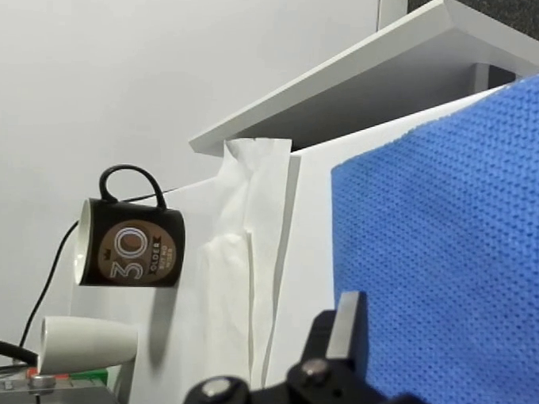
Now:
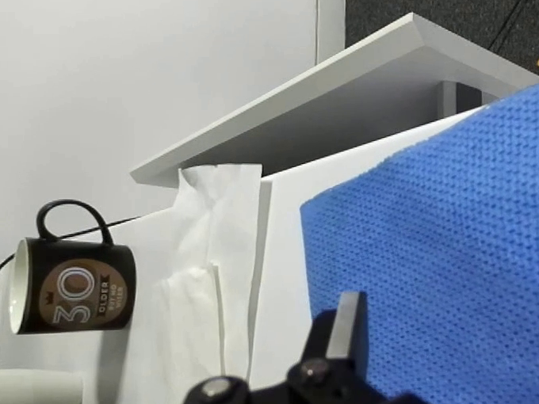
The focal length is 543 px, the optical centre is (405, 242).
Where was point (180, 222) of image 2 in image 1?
[223, 191]
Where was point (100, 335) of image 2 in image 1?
[153, 291]
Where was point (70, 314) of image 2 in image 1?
[125, 271]
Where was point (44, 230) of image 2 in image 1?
[106, 192]
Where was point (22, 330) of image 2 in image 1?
[83, 282]
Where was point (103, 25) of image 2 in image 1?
out of view
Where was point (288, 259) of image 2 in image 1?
[311, 230]
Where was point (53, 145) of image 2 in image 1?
[126, 113]
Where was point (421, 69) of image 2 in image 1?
[453, 51]
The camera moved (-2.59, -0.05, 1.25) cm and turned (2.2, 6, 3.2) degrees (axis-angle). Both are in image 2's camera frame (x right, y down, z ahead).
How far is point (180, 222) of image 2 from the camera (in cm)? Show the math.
In image 1: (223, 191)
Lens distortion: small
With the camera's turn undone = (223, 191) rotated by (-2.2, -6, -3.2) degrees = (156, 223)
Shift in x = 156 - 180 = -24 px
Pixels from centre = 156 - 405 = -249 px
Depth = (focal length · move right - pixels from centre · move ahead) / shift = (543 · (-2.59) - (-249) · 1.25) / (-24) = (-1406.37 - (-311.25)) / (-24) = -1095.12 / (-24) = 45.6 cm
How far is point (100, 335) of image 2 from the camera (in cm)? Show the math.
In image 1: (153, 291)
Lens distortion: small
With the camera's turn undone = (153, 291) rotated by (-2.2, -6, -3.2) degrees = (83, 332)
Shift in x = 83 - 100 = -17 px
Pixels from centre = 83 - 405 = -322 px
Depth = (focal length · move right - pixels from centre · move ahead) / shift = (543 · (-2.59) - (-322) · 1.25) / (-17) = (-1406.37 - (-402.5)) / (-17) = -1003.87 / (-17) = 59.1 cm
